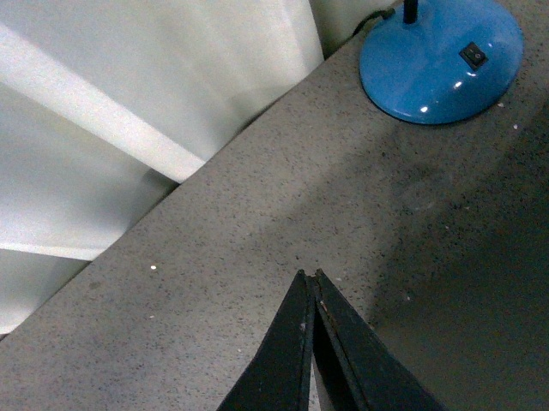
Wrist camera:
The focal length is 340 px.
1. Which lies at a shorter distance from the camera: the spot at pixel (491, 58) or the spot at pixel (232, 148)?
Of the spot at pixel (232, 148) and the spot at pixel (491, 58), the one nearer the lens is the spot at pixel (491, 58).
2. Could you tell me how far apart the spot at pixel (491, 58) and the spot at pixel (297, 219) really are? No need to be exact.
As the crow flies, the spot at pixel (491, 58) to the spot at pixel (297, 219) is 22 cm.
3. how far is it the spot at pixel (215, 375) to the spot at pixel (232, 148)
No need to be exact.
The distance separating the spot at pixel (215, 375) and the spot at pixel (232, 148) is roughly 23 cm.
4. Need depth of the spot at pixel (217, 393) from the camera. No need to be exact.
From the viewpoint of this photo, the spot at pixel (217, 393) is 30 cm away.
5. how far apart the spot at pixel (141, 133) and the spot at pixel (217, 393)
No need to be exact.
The Euclidean distance from the spot at pixel (141, 133) to the spot at pixel (217, 393) measures 24 cm.
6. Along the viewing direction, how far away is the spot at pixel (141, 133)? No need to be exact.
From the lens, the spot at pixel (141, 133) is about 29 cm away.
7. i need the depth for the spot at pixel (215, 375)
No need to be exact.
Looking through the camera, the spot at pixel (215, 375) is about 31 cm away.
